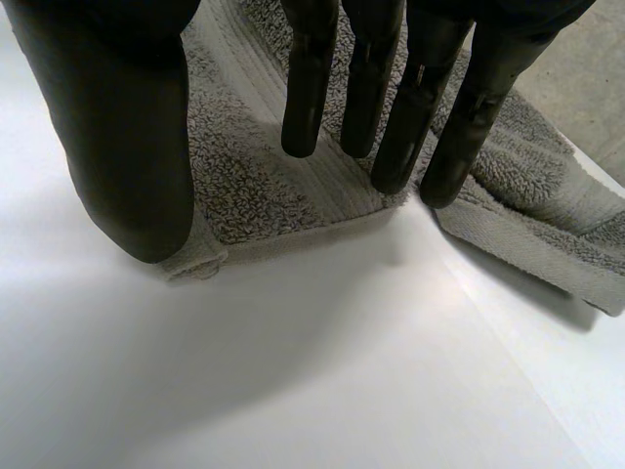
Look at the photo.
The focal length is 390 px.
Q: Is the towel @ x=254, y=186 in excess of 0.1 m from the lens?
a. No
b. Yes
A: b
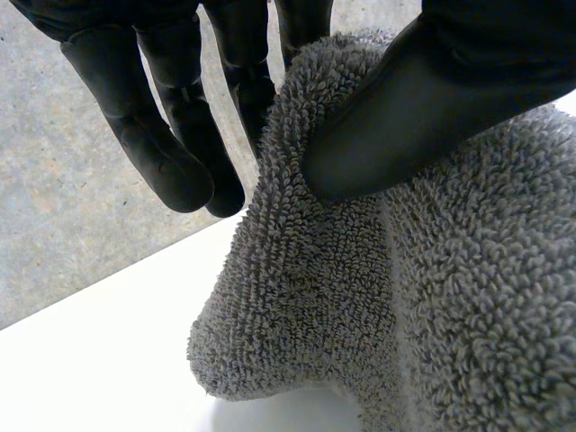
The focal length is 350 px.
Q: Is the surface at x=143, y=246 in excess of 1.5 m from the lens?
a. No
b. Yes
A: a
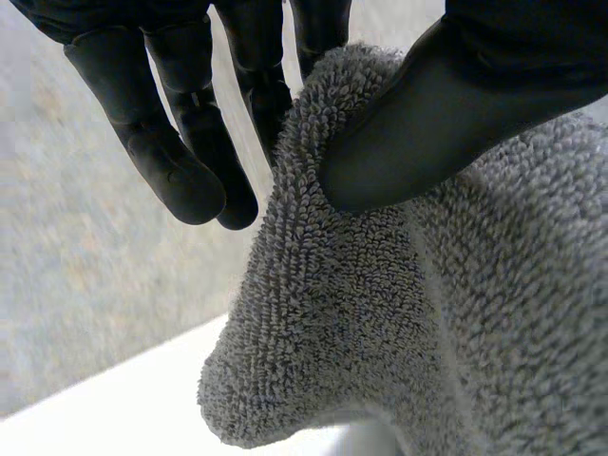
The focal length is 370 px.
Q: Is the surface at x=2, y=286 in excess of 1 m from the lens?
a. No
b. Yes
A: a
